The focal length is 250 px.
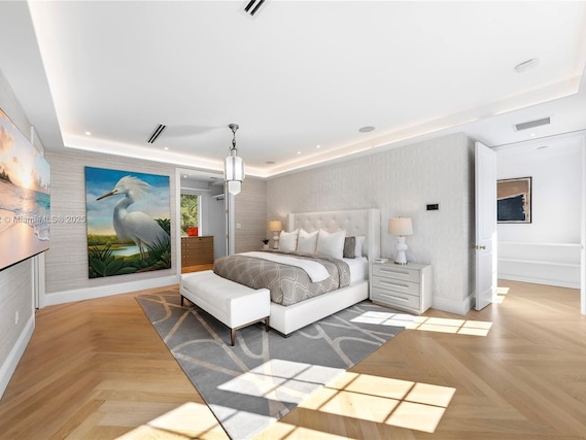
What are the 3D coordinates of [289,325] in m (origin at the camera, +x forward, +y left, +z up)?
(2.77, 0.04, -1.16)

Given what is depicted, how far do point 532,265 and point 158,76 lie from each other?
22.4ft

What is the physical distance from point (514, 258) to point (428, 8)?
562 centimetres

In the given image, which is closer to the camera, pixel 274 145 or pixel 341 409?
pixel 341 409

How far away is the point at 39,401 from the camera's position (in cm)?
172

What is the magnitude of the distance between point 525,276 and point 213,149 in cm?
652

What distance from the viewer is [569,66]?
7.41 feet

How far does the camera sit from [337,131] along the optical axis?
3.84m

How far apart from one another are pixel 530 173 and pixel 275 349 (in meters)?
6.06

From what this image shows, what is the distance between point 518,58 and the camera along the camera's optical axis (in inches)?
84.2

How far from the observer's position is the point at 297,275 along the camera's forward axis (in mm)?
3018

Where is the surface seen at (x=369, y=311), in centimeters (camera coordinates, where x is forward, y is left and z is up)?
(356, -105, -128)

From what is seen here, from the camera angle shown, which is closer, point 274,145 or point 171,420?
point 171,420

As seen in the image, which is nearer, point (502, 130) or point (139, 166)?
point (502, 130)

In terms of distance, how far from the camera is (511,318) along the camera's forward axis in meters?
3.29

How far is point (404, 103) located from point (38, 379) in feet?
14.3

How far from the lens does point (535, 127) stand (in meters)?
3.17

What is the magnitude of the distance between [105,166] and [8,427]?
3758 millimetres

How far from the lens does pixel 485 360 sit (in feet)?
7.71

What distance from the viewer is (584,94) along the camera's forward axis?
241 centimetres

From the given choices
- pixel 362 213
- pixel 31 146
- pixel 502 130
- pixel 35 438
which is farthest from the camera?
pixel 362 213

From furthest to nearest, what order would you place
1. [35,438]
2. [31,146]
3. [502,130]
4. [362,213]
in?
[362,213]
[502,130]
[31,146]
[35,438]

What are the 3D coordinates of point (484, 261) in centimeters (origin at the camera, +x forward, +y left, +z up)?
(367, -269, -58)
